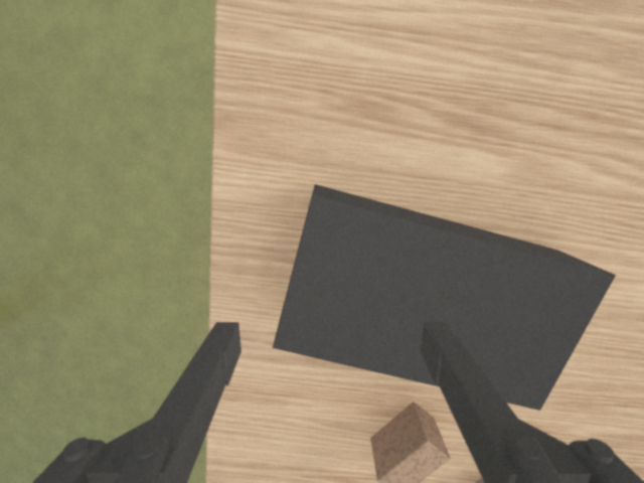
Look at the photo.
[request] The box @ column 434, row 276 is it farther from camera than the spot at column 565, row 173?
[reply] No.
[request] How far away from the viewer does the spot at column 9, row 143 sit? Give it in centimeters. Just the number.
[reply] 96.9
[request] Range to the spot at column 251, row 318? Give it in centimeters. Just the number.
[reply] 29.1
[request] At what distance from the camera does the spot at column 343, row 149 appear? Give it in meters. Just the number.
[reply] 0.250
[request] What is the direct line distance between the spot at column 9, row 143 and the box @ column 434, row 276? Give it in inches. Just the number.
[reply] 51.1
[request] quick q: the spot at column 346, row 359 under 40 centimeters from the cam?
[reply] Yes.
